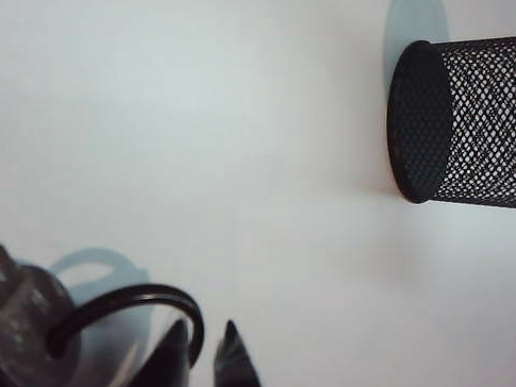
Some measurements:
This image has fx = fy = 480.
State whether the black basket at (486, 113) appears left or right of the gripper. right
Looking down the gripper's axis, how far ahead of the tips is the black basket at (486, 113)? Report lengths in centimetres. 14.3
